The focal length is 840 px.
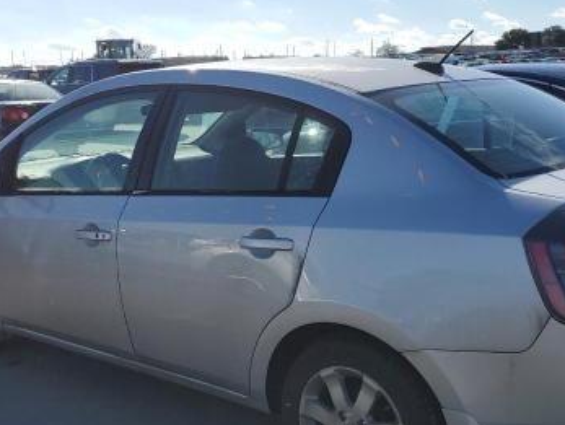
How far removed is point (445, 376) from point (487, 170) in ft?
2.29

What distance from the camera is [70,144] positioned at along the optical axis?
420 centimetres

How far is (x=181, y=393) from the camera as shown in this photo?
4224 millimetres

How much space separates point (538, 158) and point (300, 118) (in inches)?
34.6

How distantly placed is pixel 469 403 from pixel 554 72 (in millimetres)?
4707

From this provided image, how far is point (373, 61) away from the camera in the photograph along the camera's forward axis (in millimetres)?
3851

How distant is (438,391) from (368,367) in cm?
26

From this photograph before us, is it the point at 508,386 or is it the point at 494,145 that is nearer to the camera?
the point at 508,386

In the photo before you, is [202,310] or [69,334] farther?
[69,334]

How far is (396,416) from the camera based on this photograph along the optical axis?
2800 mm

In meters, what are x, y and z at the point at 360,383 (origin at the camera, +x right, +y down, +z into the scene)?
(0.27, 0.60, 2.91)

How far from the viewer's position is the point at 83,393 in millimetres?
4297

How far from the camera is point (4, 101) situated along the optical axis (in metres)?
15.0

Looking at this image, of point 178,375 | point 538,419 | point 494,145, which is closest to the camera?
point 538,419

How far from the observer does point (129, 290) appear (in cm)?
360

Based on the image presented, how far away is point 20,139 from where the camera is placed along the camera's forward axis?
14.2 ft

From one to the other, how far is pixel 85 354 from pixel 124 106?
120cm

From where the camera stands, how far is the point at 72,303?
3.93 metres

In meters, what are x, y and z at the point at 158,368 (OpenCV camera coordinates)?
(-0.54, 0.68, 3.64)

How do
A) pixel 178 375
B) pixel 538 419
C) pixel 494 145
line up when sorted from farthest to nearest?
1. pixel 178 375
2. pixel 494 145
3. pixel 538 419

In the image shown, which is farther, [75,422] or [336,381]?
[75,422]

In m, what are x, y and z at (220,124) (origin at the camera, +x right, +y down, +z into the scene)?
(-0.25, -0.36, 3.50)

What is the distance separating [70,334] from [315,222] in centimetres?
167
